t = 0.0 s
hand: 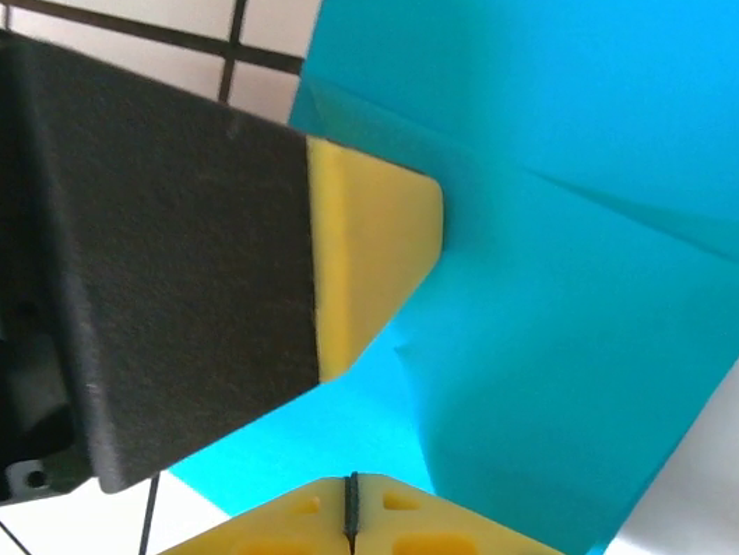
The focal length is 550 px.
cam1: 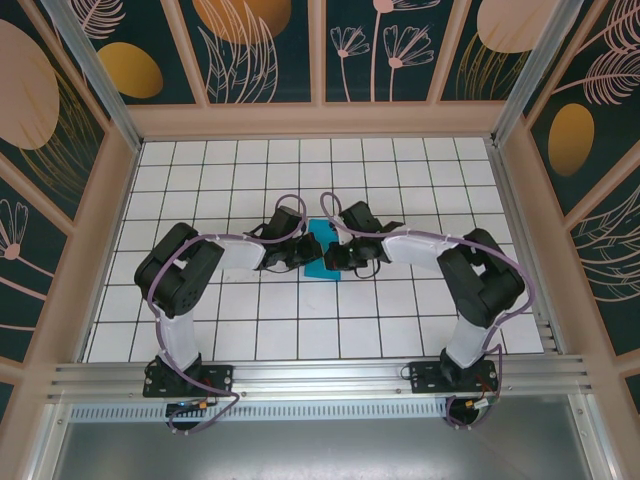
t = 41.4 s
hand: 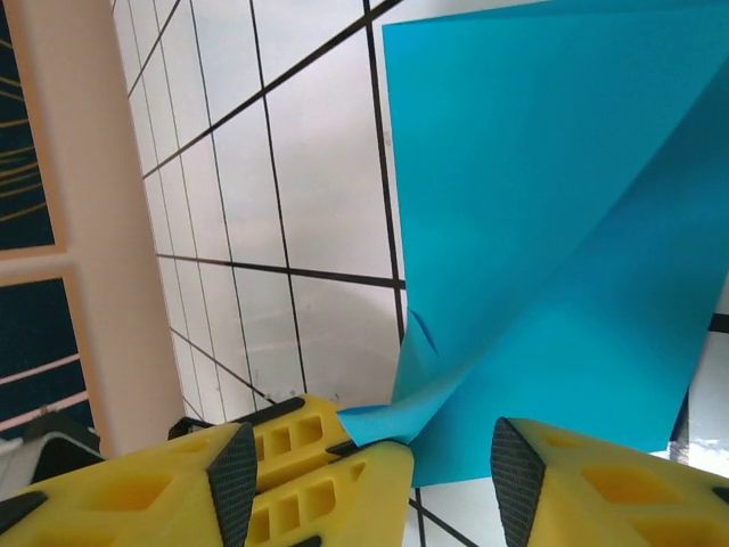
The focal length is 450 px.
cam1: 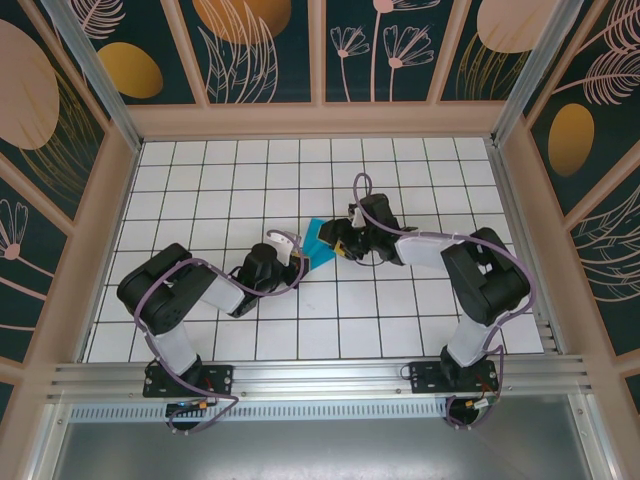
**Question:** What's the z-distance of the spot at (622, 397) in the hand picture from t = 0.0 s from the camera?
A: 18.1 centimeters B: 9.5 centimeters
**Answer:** B

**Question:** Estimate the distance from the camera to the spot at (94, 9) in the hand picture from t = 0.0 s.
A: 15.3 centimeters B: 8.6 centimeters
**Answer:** A

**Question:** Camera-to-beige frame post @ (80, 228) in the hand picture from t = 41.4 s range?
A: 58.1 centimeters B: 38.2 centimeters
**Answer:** A

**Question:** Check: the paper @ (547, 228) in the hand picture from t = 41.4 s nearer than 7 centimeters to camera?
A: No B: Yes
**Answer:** A

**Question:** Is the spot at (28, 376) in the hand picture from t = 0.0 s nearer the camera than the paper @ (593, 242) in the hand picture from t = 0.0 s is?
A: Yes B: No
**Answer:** A

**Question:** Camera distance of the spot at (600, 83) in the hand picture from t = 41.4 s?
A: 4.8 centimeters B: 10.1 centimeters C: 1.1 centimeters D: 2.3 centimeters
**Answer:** B

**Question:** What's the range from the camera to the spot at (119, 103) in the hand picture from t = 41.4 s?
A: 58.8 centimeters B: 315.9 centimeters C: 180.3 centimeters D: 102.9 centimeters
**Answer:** A

